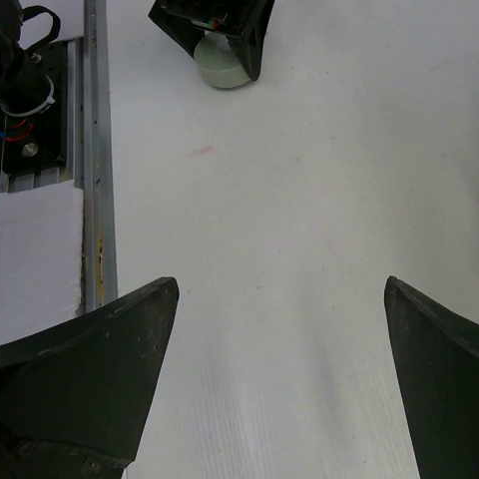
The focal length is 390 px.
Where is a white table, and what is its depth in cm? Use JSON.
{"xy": [376, 200], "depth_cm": 38.8}
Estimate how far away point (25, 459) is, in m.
0.071
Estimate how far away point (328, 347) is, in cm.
33.7
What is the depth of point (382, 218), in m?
0.380
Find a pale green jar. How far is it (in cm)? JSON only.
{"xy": [224, 68], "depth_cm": 43.8}
